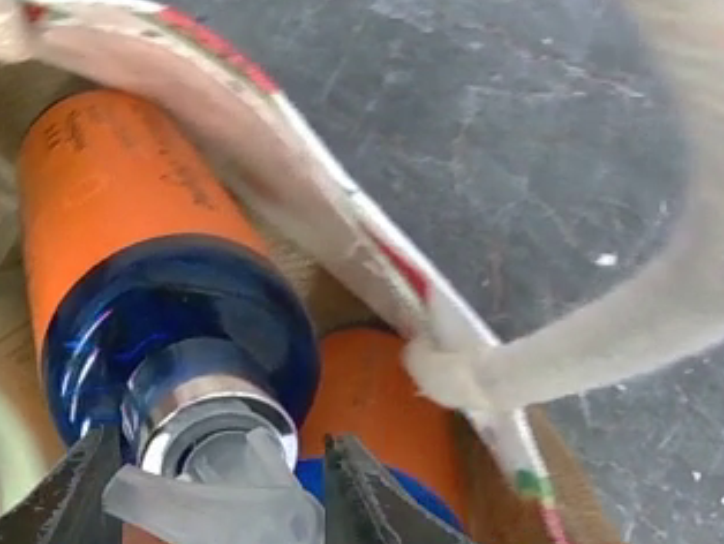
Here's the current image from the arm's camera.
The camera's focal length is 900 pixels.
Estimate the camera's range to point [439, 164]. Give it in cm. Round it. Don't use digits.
Thirty centimetres.
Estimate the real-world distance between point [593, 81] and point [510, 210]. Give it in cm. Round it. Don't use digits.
Five centimetres.
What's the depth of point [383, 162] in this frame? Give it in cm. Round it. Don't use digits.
Thirty centimetres.
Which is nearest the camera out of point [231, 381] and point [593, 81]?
Point [231, 381].
